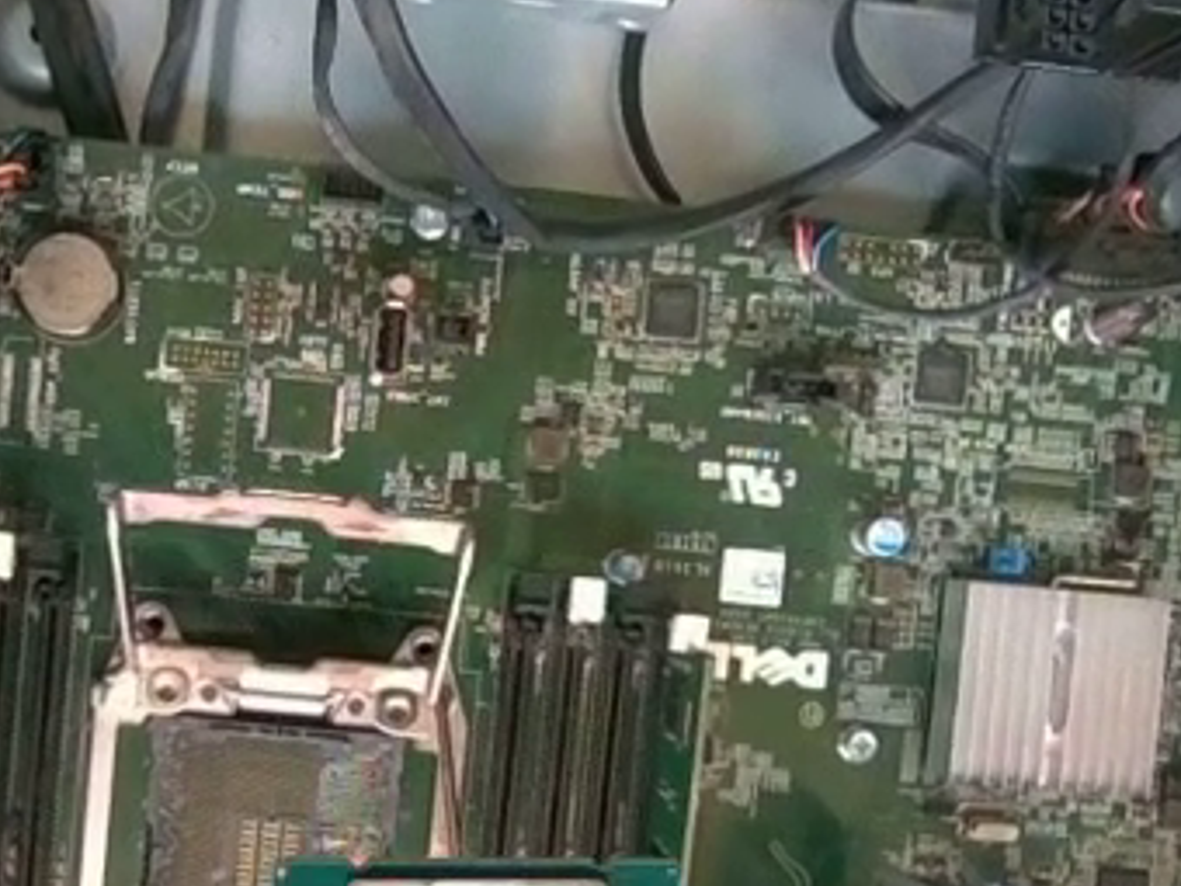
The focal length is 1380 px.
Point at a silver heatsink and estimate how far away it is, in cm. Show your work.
Position in the image: (1047, 668)
Endpoints: (939, 679), (1160, 699)
Size in pixels = sqrt((1160 - 939)^2 + (699 - 679)^2) = 222 px
Real size: about 4.7 cm
Depth = focal length * real size / size in pixels = 1380 * 4.7 / 222 = 29.2 cm
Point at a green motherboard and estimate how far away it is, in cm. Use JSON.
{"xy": [814, 519], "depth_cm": 29.2}
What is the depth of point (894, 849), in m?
0.29
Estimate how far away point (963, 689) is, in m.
0.28
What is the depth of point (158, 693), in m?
0.28
